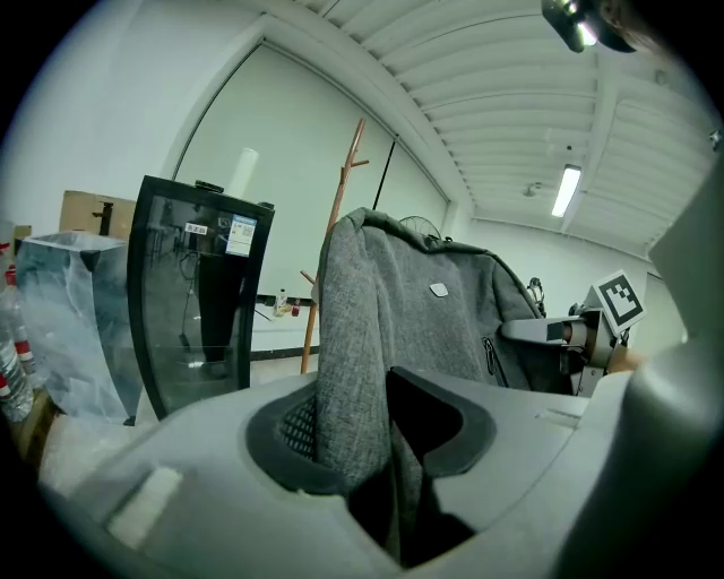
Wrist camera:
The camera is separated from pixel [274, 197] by 1115 millimeters.
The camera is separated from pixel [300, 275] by 1455 millimeters.
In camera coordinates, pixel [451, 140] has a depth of 1734 millimeters.
